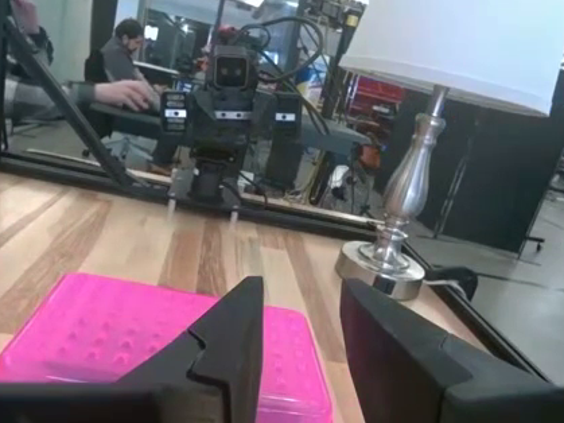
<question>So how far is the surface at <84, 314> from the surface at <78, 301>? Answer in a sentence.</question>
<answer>The 3D distance between the surface at <84, 314> and the surface at <78, 301> comes to 19 millimetres.</answer>
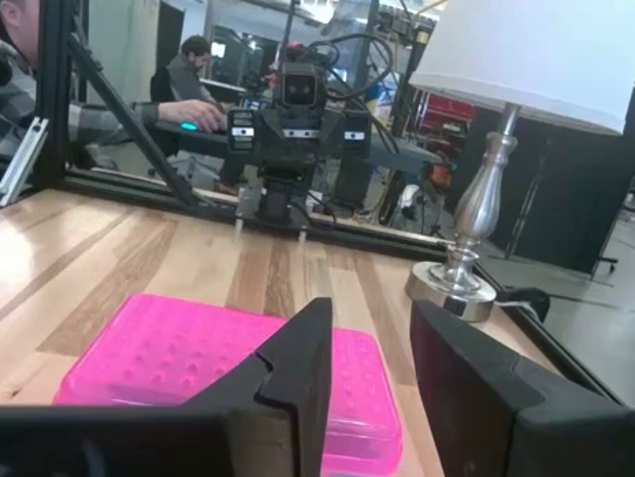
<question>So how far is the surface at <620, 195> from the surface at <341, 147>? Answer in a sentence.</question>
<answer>The 3D distance between the surface at <620, 195> and the surface at <341, 147> comes to 4198 millimetres.</answer>
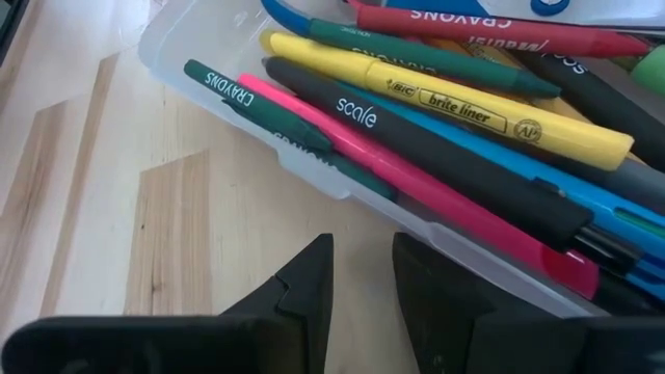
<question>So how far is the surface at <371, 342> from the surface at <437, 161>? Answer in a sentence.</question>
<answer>The 3D distance between the surface at <371, 342> and the surface at <437, 161> comes to 61 millimetres.</answer>
